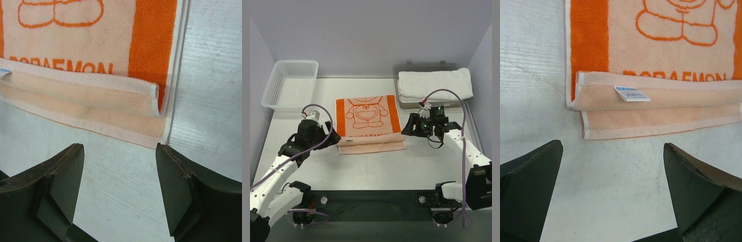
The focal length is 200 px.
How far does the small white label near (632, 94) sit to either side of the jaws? right: 2.1 cm
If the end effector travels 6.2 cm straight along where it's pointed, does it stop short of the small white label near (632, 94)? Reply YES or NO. YES
